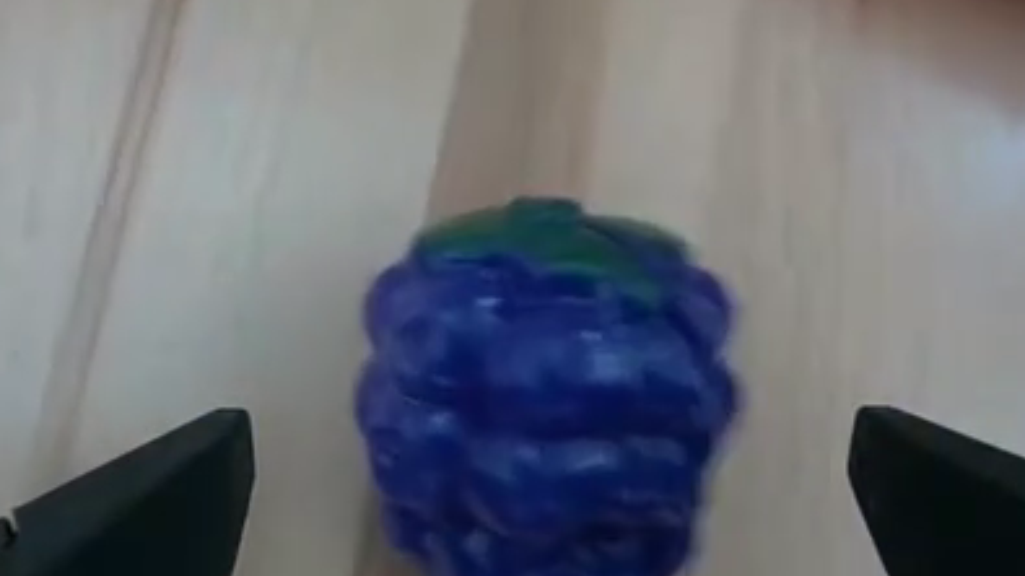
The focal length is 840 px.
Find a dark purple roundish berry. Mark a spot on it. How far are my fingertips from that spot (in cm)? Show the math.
Where the fingertips would meet: at (562, 453), depth ≈ 11.0 cm
Dark purple roundish berry: at (548, 429), depth ≈ 9.0 cm
Ahead = object depth - fingertip depth = 9.0 - 11.0 = -2.0 cm
Right of the fingertips ≈ -0.3 cm
Down from the fingertips ≈ -0.6 cm
Straight-line distance = √(ahead² + right² + down²) = √((-2.0)² + (-0.3)² + (-0.6)²) = 2.1 cm
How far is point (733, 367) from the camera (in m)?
0.143
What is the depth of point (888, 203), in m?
0.152
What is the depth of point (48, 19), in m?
0.122
